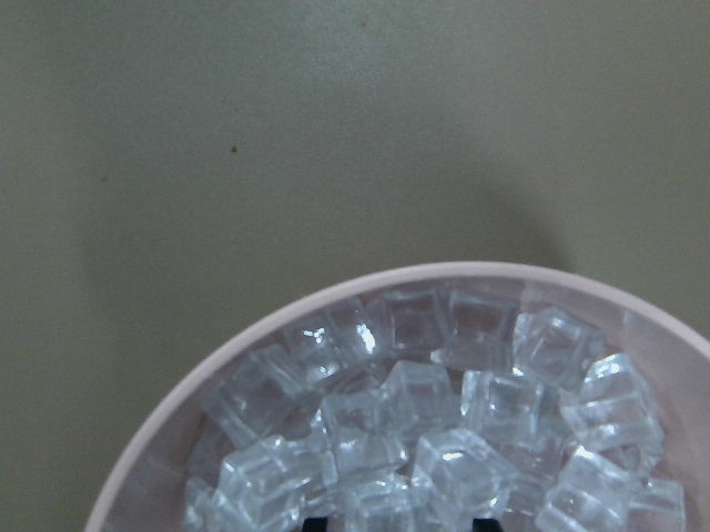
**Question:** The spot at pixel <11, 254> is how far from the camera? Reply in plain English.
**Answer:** Seen from the camera, the spot at pixel <11, 254> lies at a depth of 21.1 cm.

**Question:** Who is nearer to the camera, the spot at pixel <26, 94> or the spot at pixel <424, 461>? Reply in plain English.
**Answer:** Between the spot at pixel <26, 94> and the spot at pixel <424, 461>, the lens is nearest to the spot at pixel <424, 461>.

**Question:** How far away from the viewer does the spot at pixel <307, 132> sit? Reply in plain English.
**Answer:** Along the camera's viewing axis, the spot at pixel <307, 132> is 21.4 cm out.

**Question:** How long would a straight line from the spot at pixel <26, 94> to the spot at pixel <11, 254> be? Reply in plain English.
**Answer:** The estimated distance from the spot at pixel <11, 254> to the spot at pixel <26, 94> is 6.5 cm.

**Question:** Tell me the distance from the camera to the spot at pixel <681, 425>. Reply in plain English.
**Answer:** The camera sees the spot at pixel <681, 425> at a depth of 17.0 cm.

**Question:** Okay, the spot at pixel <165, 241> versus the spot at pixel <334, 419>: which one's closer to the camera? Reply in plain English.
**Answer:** Of the spot at pixel <165, 241> and the spot at pixel <334, 419>, the shallower in depth is the spot at pixel <334, 419>.

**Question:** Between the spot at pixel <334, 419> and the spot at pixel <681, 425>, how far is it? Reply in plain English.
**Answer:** Straight-line distance, the spot at pixel <681, 425> to the spot at pixel <334, 419>: 11.6 cm.

